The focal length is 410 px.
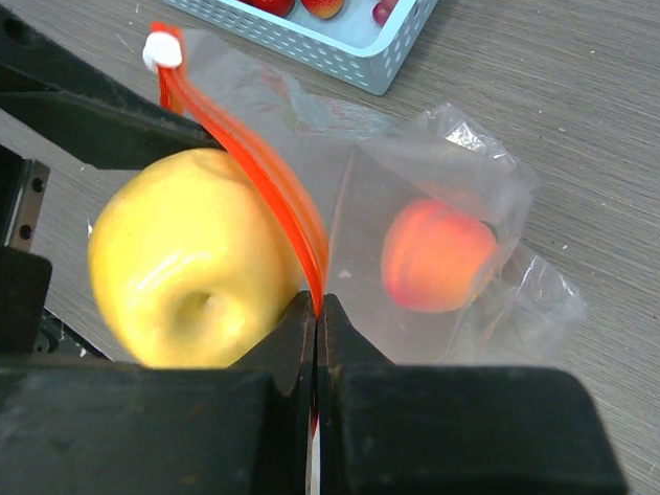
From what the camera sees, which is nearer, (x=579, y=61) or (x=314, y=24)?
(x=579, y=61)

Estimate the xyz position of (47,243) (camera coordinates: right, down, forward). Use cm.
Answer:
(-31.0, -0.5, 44.2)

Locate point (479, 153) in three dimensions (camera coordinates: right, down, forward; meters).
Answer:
(0.120, -0.076, 0.332)

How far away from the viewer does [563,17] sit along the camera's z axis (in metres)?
0.33

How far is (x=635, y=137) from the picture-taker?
305 millimetres

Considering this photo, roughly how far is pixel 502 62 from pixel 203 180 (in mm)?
307

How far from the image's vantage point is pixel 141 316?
0.11 metres

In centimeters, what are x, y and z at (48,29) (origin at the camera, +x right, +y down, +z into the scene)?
(-32.9, -25.4, 47.2)

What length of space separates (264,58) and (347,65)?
117 mm

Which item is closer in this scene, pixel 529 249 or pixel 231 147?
pixel 231 147

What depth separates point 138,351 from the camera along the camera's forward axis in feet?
0.39

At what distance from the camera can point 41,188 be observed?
6.57 inches

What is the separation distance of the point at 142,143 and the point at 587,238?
30.6cm

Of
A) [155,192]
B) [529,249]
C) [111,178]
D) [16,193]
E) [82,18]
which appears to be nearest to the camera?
[155,192]

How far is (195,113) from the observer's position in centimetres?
13.3

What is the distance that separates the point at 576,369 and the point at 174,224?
12.07 inches

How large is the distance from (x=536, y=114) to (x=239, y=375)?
35.5 cm

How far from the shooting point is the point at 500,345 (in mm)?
318

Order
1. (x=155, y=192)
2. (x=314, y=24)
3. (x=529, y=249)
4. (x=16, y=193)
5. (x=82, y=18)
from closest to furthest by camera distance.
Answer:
(x=155, y=192) → (x=16, y=193) → (x=529, y=249) → (x=314, y=24) → (x=82, y=18)

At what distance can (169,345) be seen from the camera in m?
0.12

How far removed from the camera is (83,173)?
438 millimetres

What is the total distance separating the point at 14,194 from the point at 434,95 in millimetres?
303
